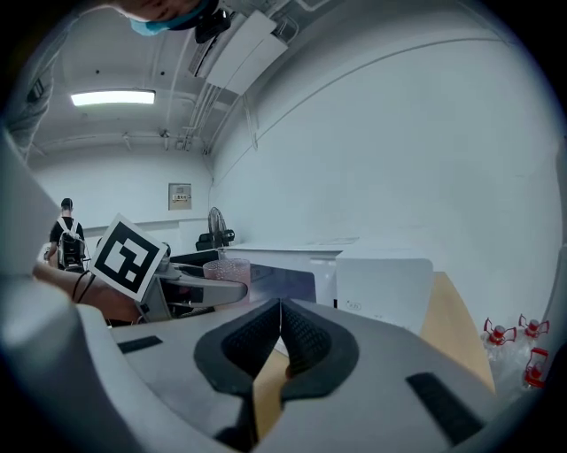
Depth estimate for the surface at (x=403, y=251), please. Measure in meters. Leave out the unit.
0.09
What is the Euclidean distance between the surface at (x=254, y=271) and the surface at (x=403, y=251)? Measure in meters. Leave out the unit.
0.43
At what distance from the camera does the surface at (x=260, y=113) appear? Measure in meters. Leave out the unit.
1.31
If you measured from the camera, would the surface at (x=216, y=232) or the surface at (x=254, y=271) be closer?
surface at (x=254, y=271)
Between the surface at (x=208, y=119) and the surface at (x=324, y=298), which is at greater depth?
surface at (x=208, y=119)
